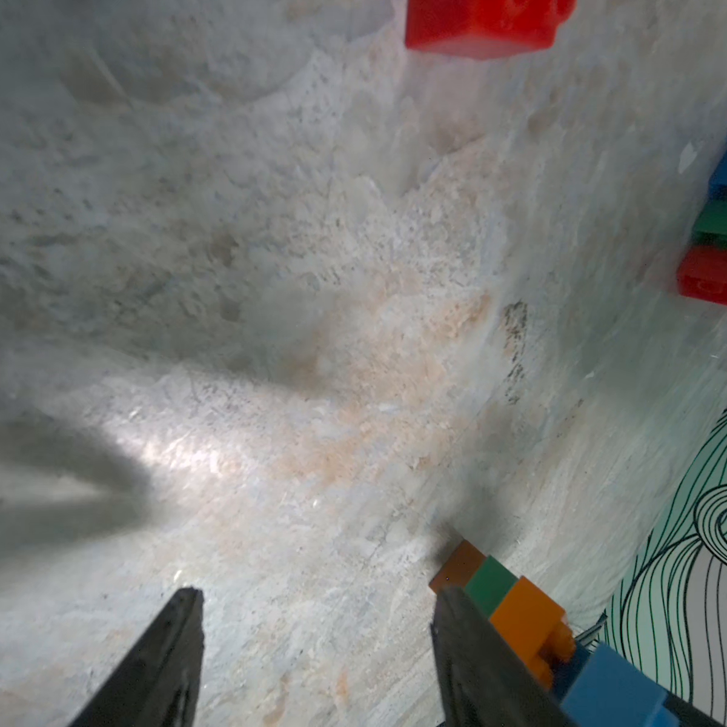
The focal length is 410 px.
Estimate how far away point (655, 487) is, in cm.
50.1
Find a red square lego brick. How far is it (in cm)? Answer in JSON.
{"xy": [472, 28], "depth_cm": 8.5}
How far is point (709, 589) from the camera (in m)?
0.60
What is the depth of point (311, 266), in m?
0.10
